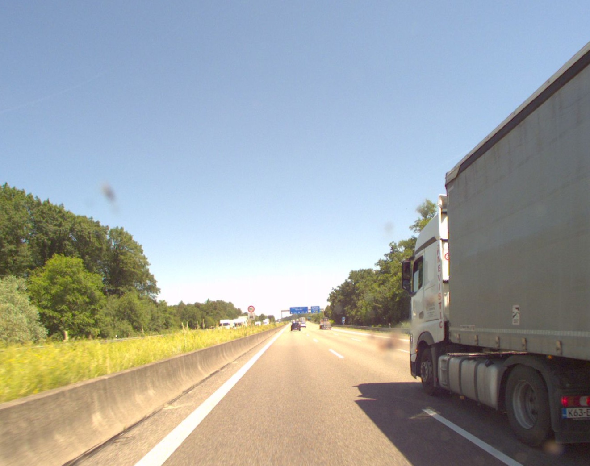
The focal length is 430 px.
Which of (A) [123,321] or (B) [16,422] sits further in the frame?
(A) [123,321]

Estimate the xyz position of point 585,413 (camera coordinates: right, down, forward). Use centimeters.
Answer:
(301, 185, 428)

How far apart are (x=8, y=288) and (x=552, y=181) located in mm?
57494

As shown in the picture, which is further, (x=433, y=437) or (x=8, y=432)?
(x=433, y=437)

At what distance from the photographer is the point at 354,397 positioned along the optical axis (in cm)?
855

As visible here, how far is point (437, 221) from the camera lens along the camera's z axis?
8.48 metres

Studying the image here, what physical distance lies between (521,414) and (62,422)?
5.46m

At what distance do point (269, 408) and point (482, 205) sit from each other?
4810mm

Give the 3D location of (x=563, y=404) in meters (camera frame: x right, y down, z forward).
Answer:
(2.85, 1.79, 4.39)

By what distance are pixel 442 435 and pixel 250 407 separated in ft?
11.9

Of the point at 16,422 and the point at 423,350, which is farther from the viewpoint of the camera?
the point at 423,350

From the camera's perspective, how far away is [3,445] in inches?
139

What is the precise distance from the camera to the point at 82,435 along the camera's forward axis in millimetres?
4794

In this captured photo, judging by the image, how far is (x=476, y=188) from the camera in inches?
267

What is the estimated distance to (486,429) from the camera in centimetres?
577

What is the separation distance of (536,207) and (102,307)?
210 ft

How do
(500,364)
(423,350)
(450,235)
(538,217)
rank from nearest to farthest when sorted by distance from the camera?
(538,217) → (500,364) → (450,235) → (423,350)

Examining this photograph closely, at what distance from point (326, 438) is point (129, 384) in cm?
341

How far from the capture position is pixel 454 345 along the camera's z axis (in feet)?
23.7

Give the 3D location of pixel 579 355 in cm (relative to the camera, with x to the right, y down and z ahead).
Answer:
(276, 119, 412)

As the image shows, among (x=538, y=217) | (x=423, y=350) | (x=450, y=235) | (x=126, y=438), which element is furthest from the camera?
(x=423, y=350)

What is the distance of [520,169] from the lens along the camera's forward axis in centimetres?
561

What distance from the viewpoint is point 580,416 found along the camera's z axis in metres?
4.28
